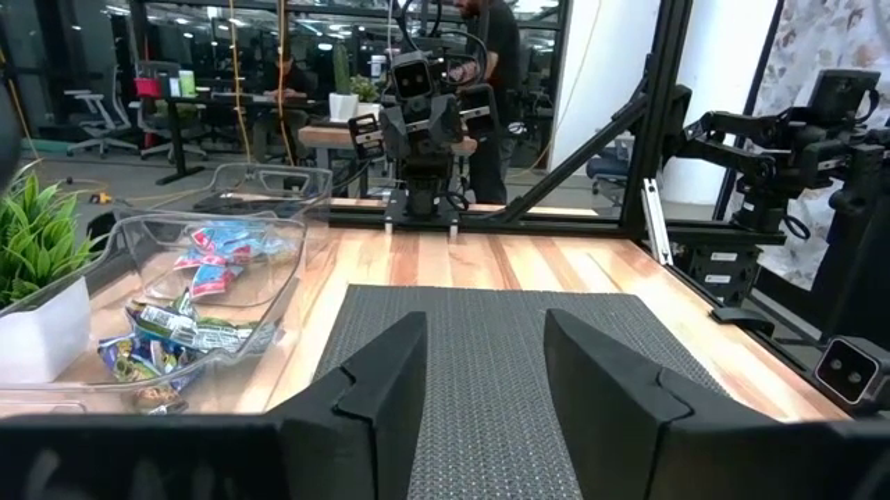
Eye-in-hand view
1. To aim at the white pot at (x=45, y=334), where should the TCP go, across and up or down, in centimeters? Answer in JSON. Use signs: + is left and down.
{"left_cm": 31.5, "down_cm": 11.6}
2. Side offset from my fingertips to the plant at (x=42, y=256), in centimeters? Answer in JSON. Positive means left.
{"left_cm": 31.1}
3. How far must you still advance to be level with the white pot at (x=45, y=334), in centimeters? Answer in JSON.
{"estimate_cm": 19.8}
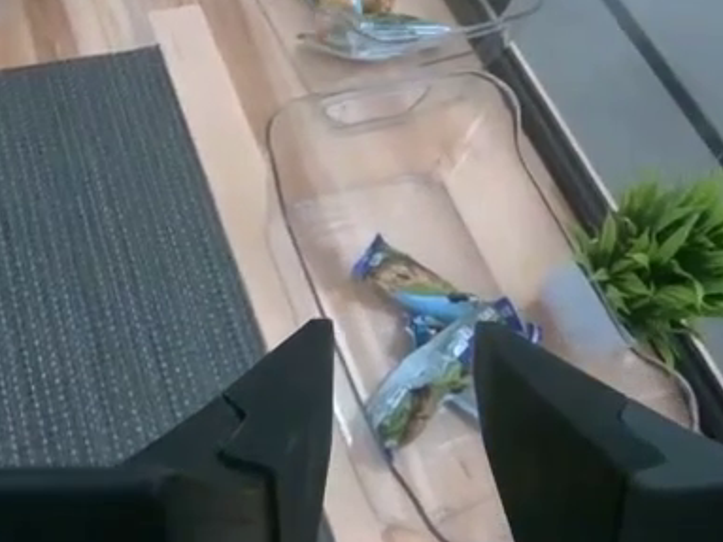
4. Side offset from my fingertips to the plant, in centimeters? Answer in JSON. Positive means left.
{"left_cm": -17.4}
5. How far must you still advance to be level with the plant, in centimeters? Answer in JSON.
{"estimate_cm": 22.2}
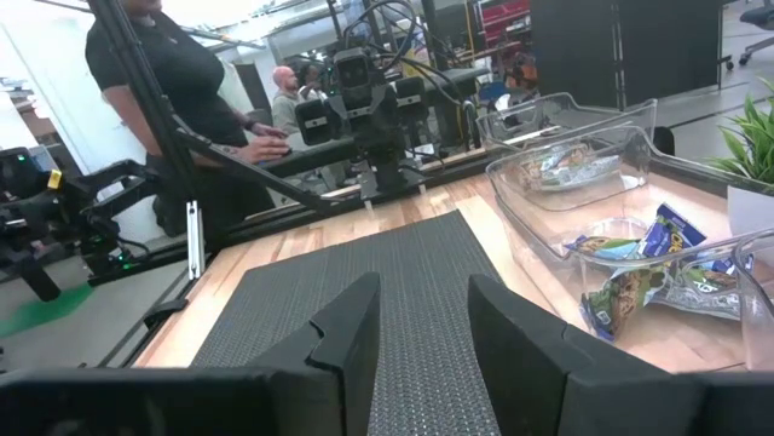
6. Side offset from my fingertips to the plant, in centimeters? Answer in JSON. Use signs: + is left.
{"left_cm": -26.8}
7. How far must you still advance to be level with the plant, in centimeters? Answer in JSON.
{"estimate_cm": 20.8}
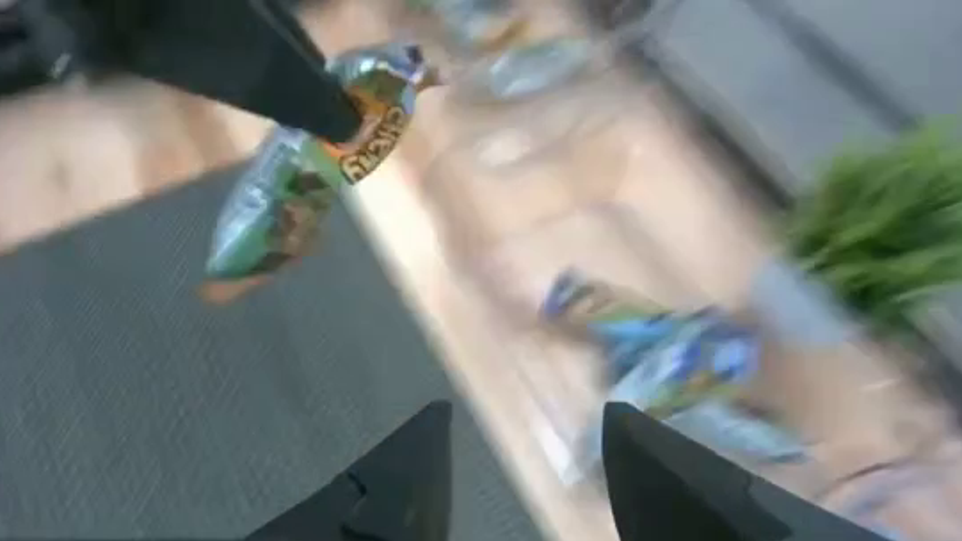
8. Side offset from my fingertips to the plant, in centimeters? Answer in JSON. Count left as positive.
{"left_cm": -20.1}
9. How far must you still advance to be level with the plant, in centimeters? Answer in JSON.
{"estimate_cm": 18.7}
